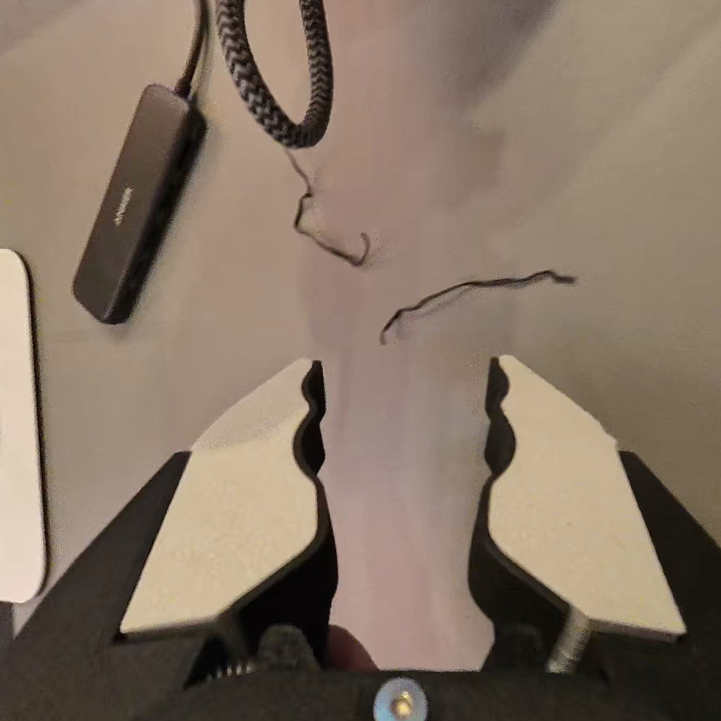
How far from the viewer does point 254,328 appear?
216mm

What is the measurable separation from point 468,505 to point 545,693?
11.6cm

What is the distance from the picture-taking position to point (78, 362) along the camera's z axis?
28.2 centimetres

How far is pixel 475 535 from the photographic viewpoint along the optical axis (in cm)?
7.3

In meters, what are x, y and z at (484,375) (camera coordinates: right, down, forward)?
(0.046, 0.007, 0.158)

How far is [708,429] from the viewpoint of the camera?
0.122 meters

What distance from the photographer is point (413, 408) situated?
0.172m

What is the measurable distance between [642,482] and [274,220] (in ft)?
0.606

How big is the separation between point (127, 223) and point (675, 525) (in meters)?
0.265

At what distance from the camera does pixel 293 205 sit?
0.209 m

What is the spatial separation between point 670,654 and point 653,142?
146 millimetres

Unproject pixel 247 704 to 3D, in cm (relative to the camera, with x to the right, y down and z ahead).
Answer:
(-1.2, 3.8, 4.7)

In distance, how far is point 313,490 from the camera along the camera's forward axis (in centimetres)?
8.1

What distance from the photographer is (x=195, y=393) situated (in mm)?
232

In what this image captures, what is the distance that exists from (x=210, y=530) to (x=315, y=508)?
1.7cm

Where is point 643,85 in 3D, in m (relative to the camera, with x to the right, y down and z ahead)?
(0.090, -0.086, 0.140)

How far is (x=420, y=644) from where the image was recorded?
0.162m

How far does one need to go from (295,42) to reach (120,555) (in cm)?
22.1
